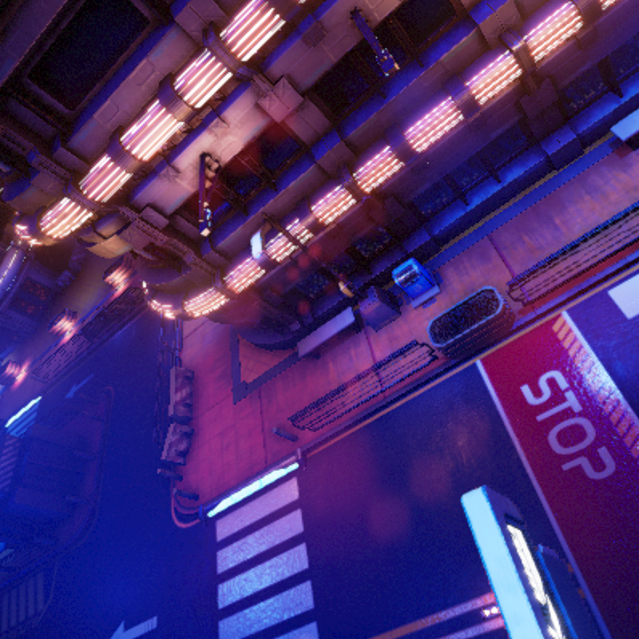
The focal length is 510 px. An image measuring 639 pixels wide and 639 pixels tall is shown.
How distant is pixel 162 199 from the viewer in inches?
551

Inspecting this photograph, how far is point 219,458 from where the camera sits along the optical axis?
19413mm

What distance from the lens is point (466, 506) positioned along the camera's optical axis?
5.12 metres

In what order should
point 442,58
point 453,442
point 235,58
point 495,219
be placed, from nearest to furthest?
point 235,58 → point 442,58 → point 453,442 → point 495,219

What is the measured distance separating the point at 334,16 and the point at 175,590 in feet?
59.7

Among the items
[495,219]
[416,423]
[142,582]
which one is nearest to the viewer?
[416,423]

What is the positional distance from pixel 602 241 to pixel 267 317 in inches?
431

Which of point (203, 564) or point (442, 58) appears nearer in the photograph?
point (442, 58)

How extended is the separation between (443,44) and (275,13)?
4476 millimetres

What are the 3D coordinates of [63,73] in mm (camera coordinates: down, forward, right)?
(-5729, 11941, -5938)

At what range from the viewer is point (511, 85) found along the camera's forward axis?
43.2 ft

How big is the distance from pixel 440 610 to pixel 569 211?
36.0 feet

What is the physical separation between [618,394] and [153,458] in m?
18.3

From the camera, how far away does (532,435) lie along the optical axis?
1246 cm

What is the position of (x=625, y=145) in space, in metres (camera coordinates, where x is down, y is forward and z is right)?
(-4.89, 14.12, 8.59)

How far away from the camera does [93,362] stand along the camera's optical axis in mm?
31347

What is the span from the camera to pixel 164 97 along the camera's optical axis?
11.2m

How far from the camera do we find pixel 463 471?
43.3ft

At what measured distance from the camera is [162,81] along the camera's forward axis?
11605 millimetres

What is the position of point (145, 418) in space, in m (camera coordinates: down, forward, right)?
(4.64, 24.54, -8.20)

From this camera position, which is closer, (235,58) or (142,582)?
(235,58)

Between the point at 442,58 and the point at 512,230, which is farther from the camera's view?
the point at 512,230

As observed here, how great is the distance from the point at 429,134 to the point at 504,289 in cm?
492
